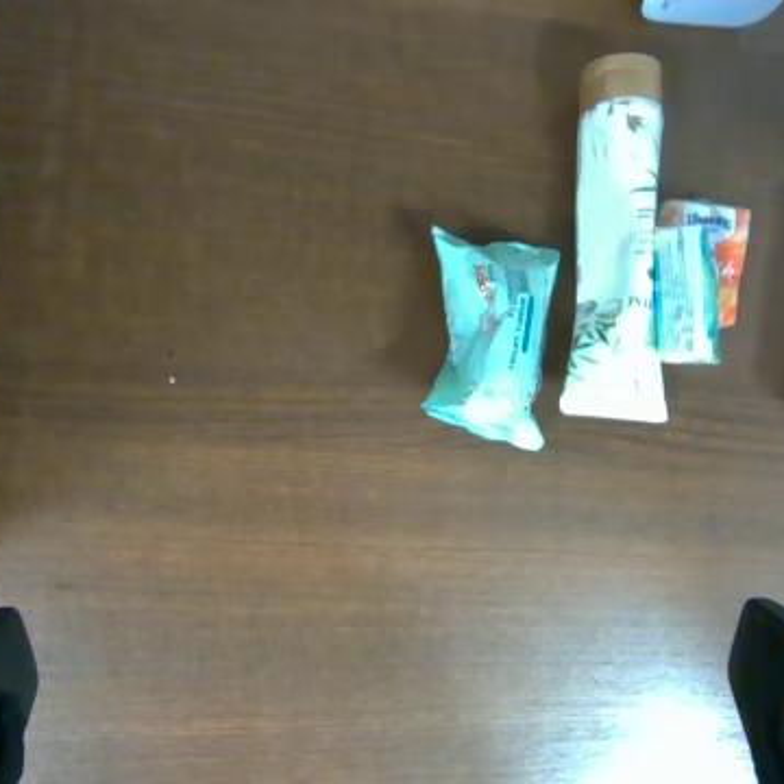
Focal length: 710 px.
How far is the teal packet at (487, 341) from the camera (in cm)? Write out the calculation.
Real size ≈ 11.0 cm
Edges: (480, 434), (496, 243)
Size in pixels = √((496 - 480)² + (434 - 243)²) = 192 px
Distance = focal length × real size / size in pixels = 710 × 11.0 / 192 = 40.7 cm
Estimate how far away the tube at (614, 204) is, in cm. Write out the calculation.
Real size ≈ 21.1 cm
Edges: (614, 55), (614, 417)
Size in pixels = 417 - 55 = 362 px
Distance = focal length × real size / size in pixels = 710 × 21.1 / 362 = 41.4 cm
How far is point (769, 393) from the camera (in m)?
0.462
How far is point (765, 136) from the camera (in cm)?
46.8
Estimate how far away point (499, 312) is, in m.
0.385
